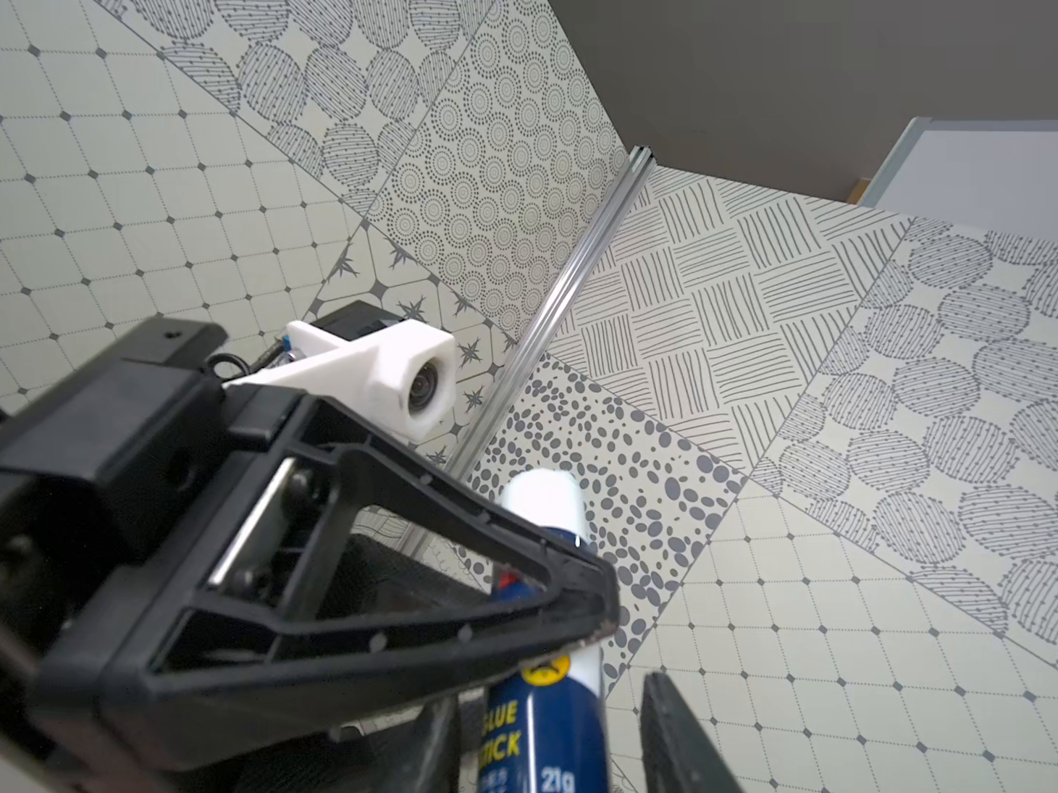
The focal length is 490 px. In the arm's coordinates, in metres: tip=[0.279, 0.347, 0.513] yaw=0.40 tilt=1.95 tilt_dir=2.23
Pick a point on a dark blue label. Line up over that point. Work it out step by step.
Dark blue label: at (547, 754)
Spot straight below the gripper: (549, 702)
Error right in the picture: about 0.000 m
Error up in the picture: about -0.013 m
Picture right, in the arm's axes = (cos(yaw), sin(yaw)) = (cos(0.40), sin(0.40)) = (0.921, 0.389)
Picture up, in the arm's axes = (-sin(yaw), cos(yaw)) = (-0.389, 0.921)
Move = error right * picture right + error up * picture up = 0.000 * (0.921, 0.389) + (-0.013) * (-0.389, 0.921) = (0.005, -0.012) m
Target = tip + move = (0.279, 0.347) + (0.005, -0.012) = (0.284, 0.335) m
Length of the move = sqrt(0.005^2 + (-0.012)^2) = 0.013 m
Lined up before the move (within 0.02 m)? 0.013 < 0.02, so yes
